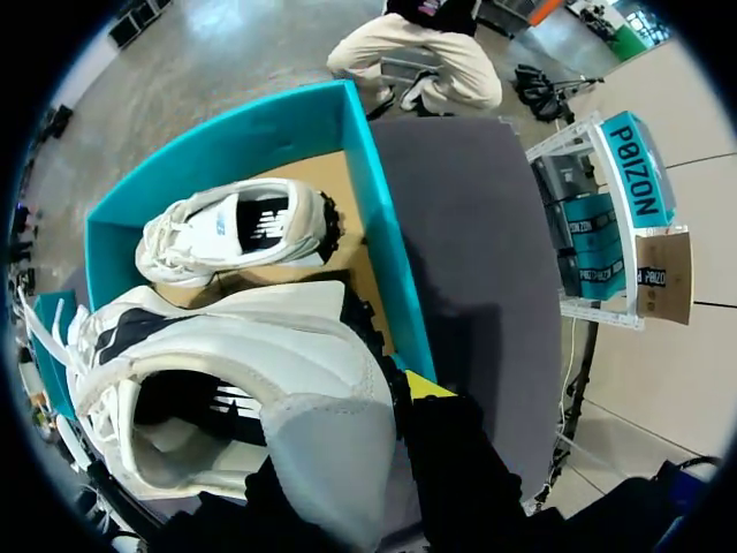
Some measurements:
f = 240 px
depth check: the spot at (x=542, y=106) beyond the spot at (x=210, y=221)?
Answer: Yes
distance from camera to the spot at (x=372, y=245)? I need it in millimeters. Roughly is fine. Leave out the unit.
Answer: 264
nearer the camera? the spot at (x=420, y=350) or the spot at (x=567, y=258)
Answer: spot at (x=420, y=350)
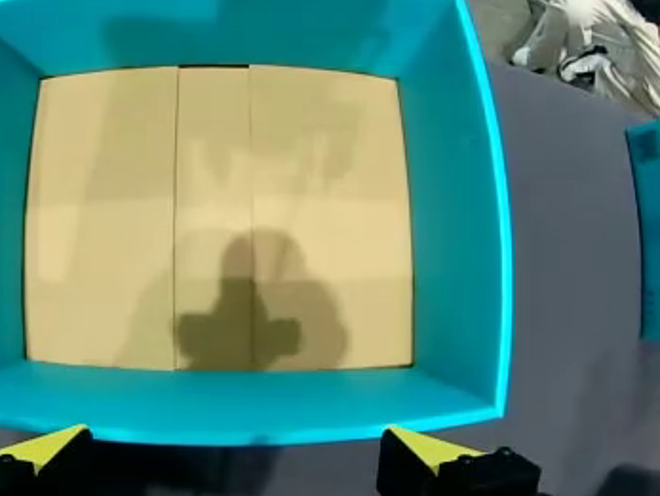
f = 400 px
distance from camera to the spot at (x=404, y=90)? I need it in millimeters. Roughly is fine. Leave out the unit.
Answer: 367
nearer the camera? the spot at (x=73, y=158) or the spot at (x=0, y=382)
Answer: spot at (x=0, y=382)
